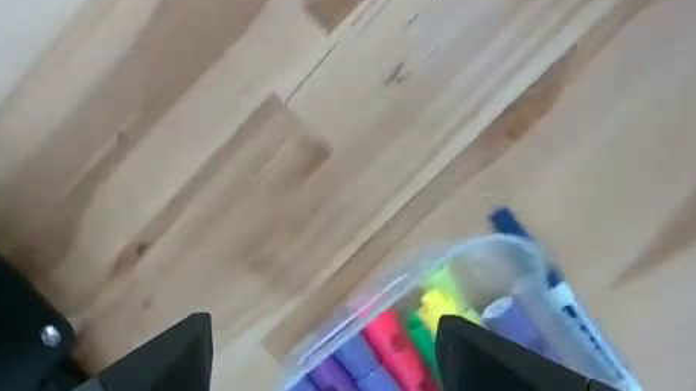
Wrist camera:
Q1. fingers to the blue pen at pixel (503, 218) how far
a. 3 in
b. 7 in
c. 33 in
d. 15 in
A1. b. 7 in

Q2. Could you tell me how far to the left or right the blue cap at pixel (357, 358) is from the fingers?
a. right by 1 in
b. left by 1 in
A2. a. right by 1 in

Q3. Along the direction of approach, how far does the red marker at pixel (387, 336) lie ahead of the tips?
a. 5 in
b. 3 in
A3. a. 5 in

Q4. Does the hand's line of travel pass the red marker at pixel (387, 336) at a distance of 1 in or less?
a. No
b. Yes
A4. a. No

